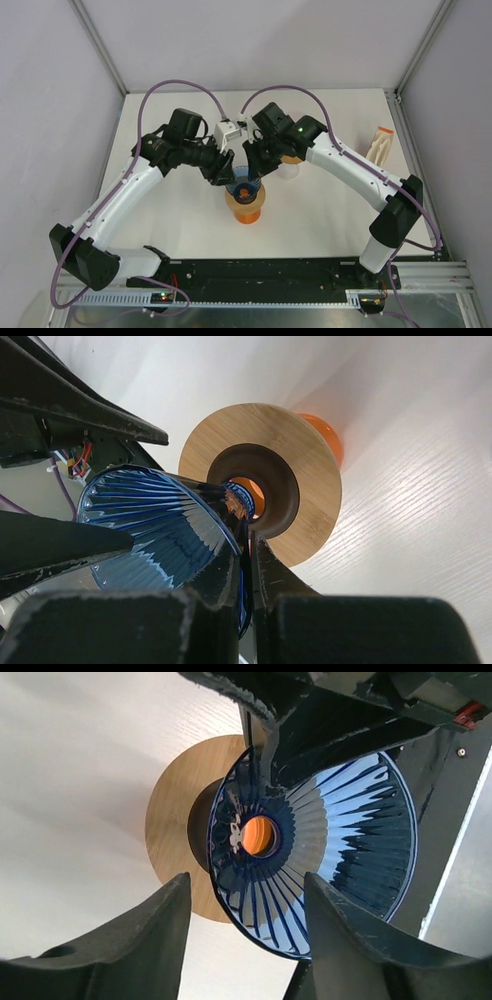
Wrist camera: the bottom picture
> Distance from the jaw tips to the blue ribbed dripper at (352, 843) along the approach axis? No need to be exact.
around 3 cm
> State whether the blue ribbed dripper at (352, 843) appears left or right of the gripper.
right
